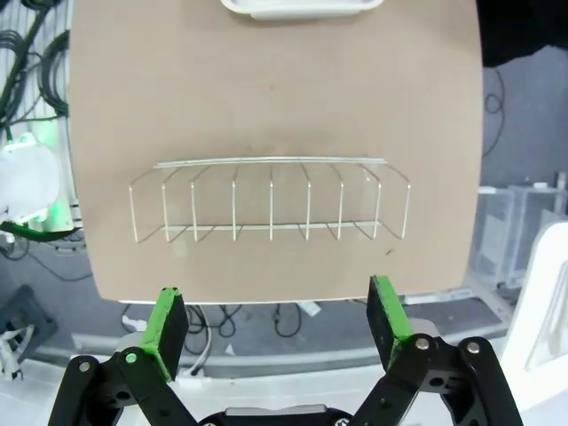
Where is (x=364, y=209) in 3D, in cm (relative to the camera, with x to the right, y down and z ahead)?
(10.9, -1.3, 43.0)

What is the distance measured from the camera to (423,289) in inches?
18.64

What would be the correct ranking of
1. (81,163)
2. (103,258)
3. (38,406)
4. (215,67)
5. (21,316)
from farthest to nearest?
(21,316) → (38,406) → (103,258) → (81,163) → (215,67)

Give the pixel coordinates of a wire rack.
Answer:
(271, 209)

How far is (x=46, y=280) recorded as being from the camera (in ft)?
4.590

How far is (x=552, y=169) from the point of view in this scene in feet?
4.199

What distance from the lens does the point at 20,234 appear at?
0.486 meters

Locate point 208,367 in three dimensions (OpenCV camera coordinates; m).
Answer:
(-0.400, 0.783, 1.559)

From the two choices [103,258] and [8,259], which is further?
[8,259]

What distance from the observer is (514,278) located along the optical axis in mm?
1388

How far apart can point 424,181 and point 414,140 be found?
2.35 inches

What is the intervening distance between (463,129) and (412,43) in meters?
0.140

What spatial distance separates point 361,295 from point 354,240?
92 mm

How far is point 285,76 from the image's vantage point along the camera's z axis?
1.236 feet

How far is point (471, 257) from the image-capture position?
4.574 feet

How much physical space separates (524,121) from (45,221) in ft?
6.094

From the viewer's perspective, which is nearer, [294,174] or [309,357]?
[294,174]

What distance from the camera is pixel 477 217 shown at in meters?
1.336
